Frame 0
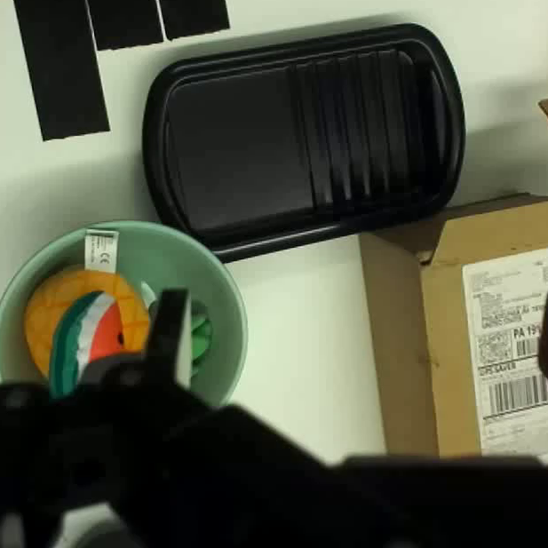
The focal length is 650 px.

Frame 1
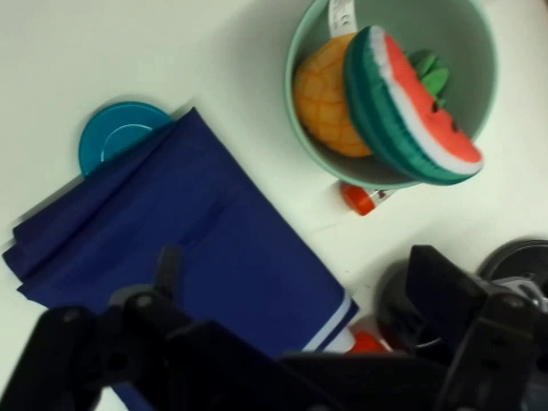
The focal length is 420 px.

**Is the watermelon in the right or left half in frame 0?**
left

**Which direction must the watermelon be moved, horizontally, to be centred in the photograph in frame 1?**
left

